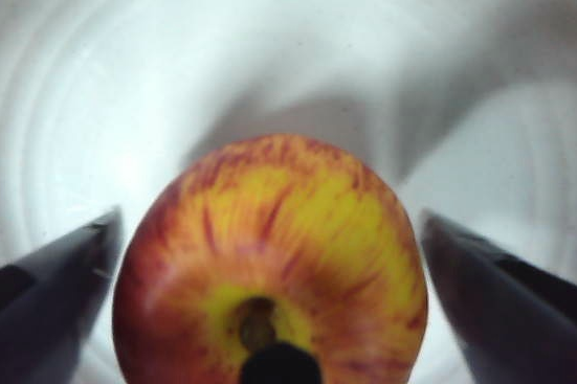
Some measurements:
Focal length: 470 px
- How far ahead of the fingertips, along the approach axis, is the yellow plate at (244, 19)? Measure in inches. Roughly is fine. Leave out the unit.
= 1
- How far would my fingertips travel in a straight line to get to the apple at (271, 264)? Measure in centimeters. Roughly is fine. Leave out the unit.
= 5
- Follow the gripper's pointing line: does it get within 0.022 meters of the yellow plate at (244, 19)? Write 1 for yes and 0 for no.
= 0
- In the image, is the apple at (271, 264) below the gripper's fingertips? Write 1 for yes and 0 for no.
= 1
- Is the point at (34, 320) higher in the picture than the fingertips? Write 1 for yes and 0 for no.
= 0
